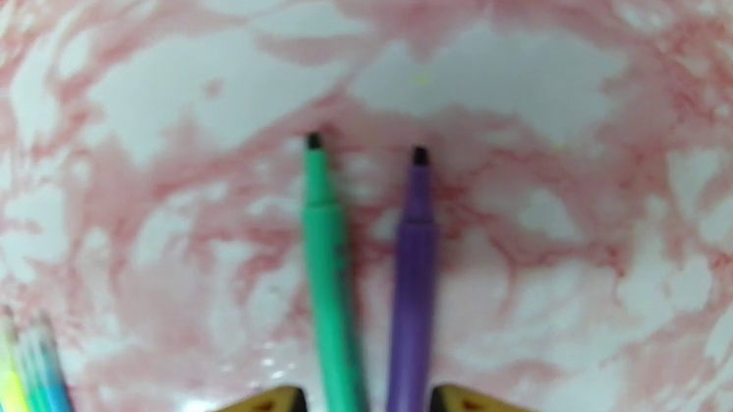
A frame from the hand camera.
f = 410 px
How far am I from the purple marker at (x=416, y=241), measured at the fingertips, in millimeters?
About 60 millimeters from the purple marker at (x=416, y=241).

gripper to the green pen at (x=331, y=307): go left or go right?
From what I can see, left.

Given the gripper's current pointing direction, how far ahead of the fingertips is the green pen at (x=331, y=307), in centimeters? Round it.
It's 5 centimeters.

